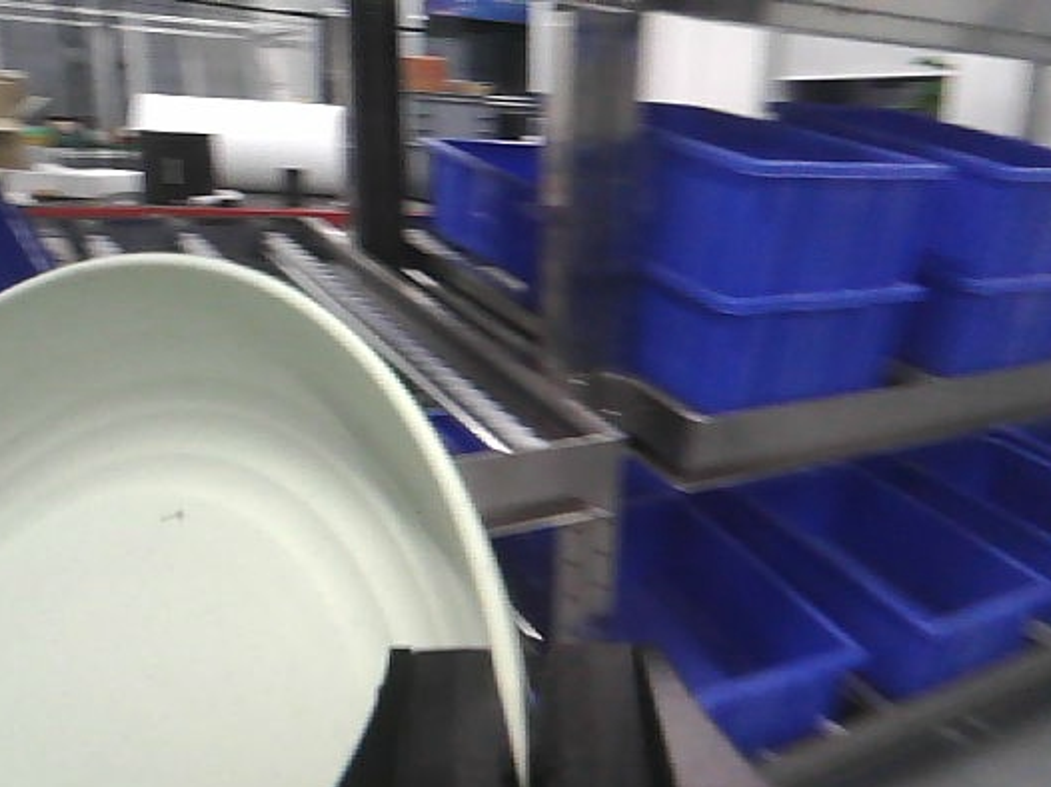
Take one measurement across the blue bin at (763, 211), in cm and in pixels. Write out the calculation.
Actual span ~ 34.7 cm
Opposite edges: (645, 190), (919, 239)
Span in the image = sqrt((919 - 645)**2 + (239 - 190)**2) = 278 px
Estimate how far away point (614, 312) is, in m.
1.189
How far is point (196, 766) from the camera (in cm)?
17.1
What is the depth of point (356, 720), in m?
0.160
